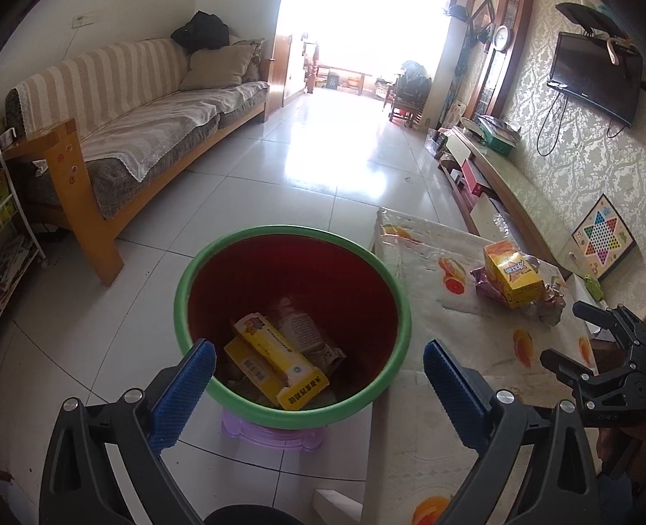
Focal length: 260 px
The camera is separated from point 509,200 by nine hundred thirty-seven millimetres.
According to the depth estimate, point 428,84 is two thousand three hundred fifty-two millimetres from the camera.
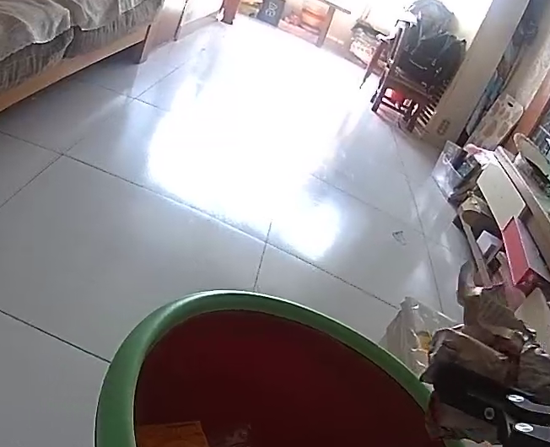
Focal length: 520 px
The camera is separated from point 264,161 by one thousand eight hundred eighteen millimetres.
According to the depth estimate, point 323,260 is one thousand four hundred thirty-seven millimetres from the camera.
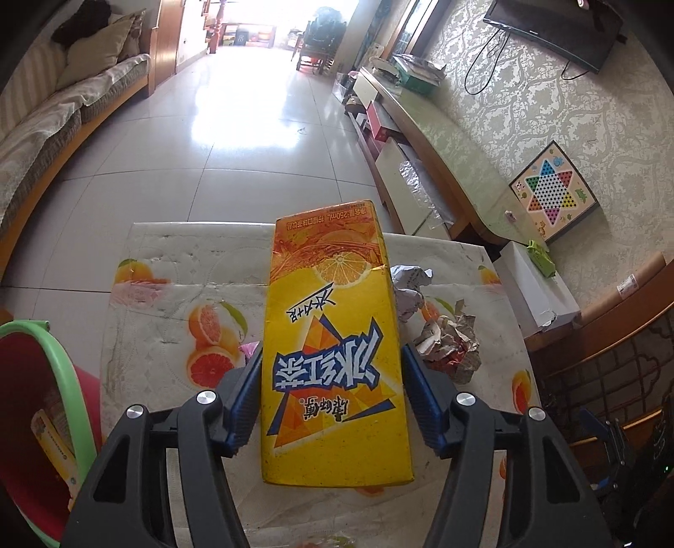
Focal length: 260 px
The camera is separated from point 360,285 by one hundred five millimetres.
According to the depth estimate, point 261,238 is two hundred seventy-two millimetres from the camera.
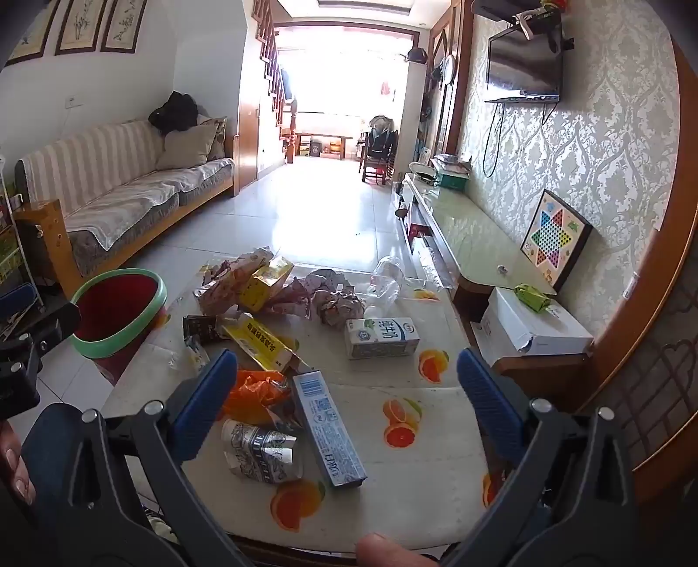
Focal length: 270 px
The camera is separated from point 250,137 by two thousand four hundred seven millimetres.
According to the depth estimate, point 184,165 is one thousand seven hundred twelve millimetres from the camera.
